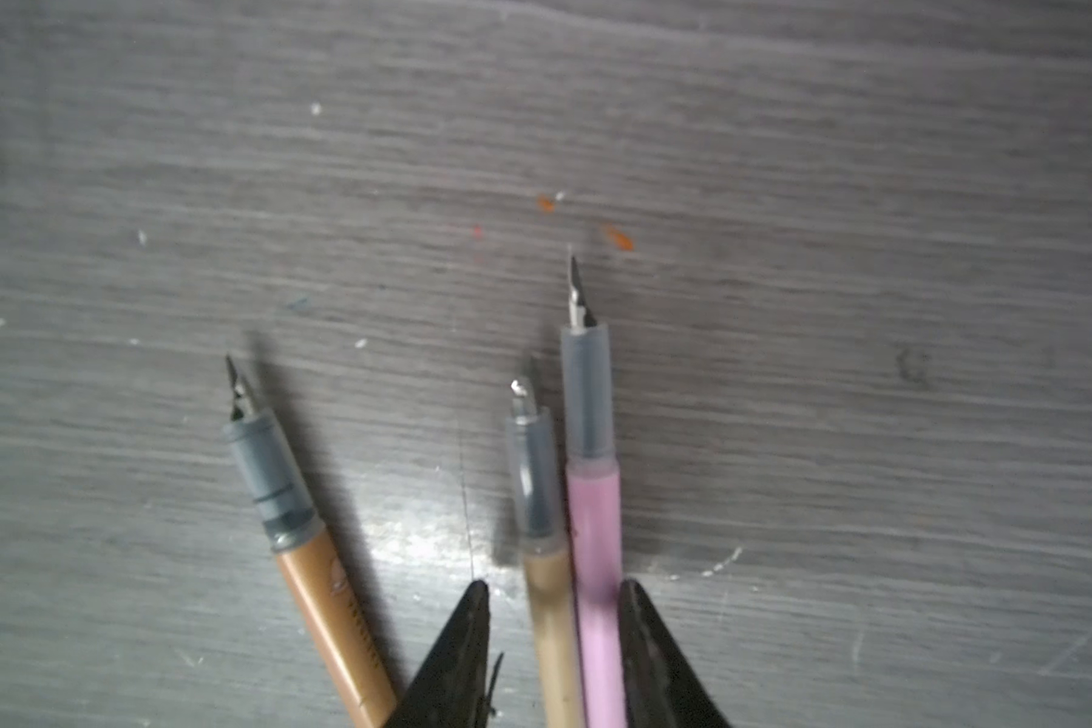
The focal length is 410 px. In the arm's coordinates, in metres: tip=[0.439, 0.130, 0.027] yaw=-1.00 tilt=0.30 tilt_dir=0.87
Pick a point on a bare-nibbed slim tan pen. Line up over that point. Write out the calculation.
Bare-nibbed slim tan pen: pixel (555, 630)
Spot straight below the gripper: (554, 596)
Error right in the image ≈ 0.000 m
Error up in the image ≈ -0.009 m
Image right, in the arm's axes = (cos(yaw), sin(yaw)) = (cos(-1.00), sin(-1.00)) = (0.540, -0.841)
Image up, in the arm's axes = (-sin(yaw), cos(yaw)) = (0.841, 0.540)
Move = error right · image right + error up · image up = 0.000 · (0.540, -0.841) + (-0.009) · (0.841, 0.540) = (-0.008, -0.005) m
Target = tip + move = (0.439, 0.130) + (-0.008, -0.005) = (0.431, 0.125) m
Length of the move = √((-0.008)² + (-0.005)²) = 0.009 m
Lined up before the move (within 0.02 m)? 0.009 < 0.02, so yes
